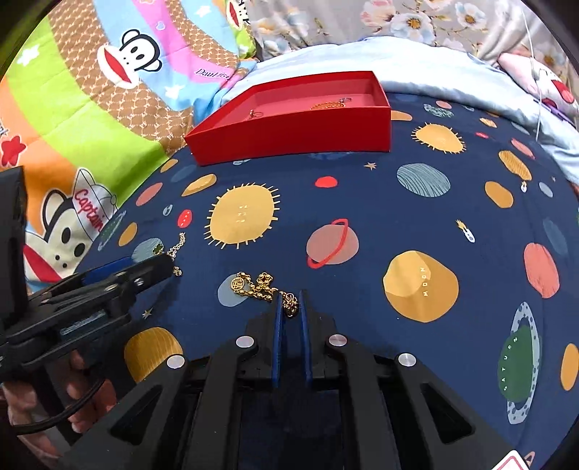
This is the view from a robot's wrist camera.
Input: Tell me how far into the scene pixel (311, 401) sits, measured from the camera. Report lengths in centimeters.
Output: 9.1
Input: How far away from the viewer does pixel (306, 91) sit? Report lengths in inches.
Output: 14.1
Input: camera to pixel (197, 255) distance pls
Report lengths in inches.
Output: 6.8
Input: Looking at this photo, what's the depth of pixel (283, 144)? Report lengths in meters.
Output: 0.222
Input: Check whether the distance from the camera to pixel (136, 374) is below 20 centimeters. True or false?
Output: true
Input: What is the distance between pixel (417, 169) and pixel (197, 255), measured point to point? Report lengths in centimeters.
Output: 20.6
